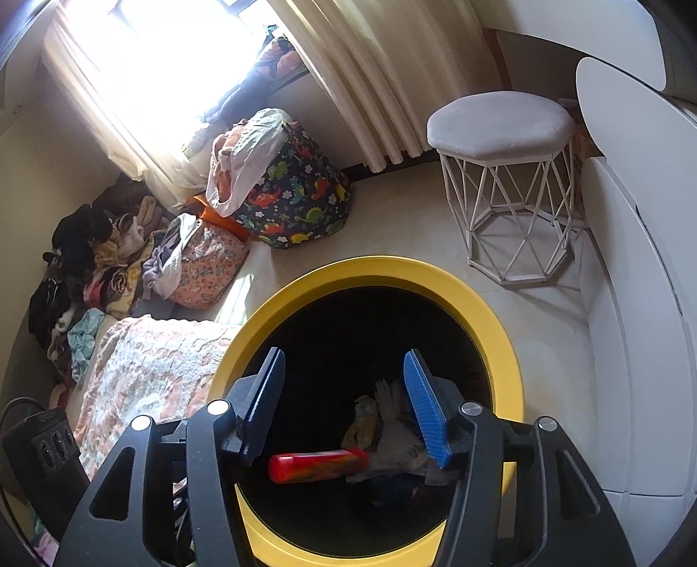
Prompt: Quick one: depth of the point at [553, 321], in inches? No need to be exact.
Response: about 22 in

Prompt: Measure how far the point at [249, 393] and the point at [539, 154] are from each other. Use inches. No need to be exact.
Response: about 21 in

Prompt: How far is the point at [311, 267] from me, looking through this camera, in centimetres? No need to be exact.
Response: about 116 cm

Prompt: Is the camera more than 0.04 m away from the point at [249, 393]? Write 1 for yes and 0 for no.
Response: 1

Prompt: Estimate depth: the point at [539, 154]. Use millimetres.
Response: about 357 mm

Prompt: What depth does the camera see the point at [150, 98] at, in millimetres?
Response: about 1148 mm

